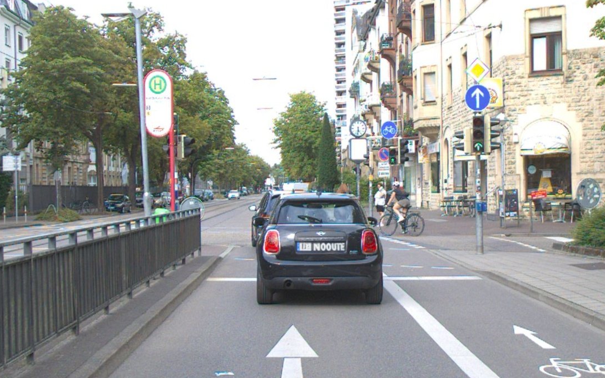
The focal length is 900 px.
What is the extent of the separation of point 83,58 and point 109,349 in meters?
48.5

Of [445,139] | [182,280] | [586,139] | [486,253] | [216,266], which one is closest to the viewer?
[182,280]

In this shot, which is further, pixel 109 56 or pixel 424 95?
pixel 109 56

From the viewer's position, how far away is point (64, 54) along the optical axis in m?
55.7

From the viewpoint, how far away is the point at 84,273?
8.73m

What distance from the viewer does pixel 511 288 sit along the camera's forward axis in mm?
13413

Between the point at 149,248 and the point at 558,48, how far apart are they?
24.0m

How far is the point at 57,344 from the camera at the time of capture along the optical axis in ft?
25.5

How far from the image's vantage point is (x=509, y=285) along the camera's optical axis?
13896mm

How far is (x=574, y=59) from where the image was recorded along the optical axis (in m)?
32.2

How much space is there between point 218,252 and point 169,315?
10.3 meters

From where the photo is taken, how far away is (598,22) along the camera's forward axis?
89.5ft

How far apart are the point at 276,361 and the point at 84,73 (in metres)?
49.9

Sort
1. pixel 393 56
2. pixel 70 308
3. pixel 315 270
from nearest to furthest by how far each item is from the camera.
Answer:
pixel 70 308, pixel 315 270, pixel 393 56

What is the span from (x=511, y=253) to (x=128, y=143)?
61.1m

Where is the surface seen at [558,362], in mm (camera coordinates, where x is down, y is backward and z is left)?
(1449, -7794, -2236)

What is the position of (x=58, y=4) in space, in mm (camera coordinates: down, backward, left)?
(-10526, -54016, 14550)

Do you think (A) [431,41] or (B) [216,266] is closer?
(B) [216,266]

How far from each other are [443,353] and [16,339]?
12.3ft

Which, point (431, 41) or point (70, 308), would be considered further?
point (431, 41)

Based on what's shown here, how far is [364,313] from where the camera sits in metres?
10.9

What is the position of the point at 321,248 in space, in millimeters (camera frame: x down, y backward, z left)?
(710, -11295, -244)

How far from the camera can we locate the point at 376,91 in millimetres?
75361
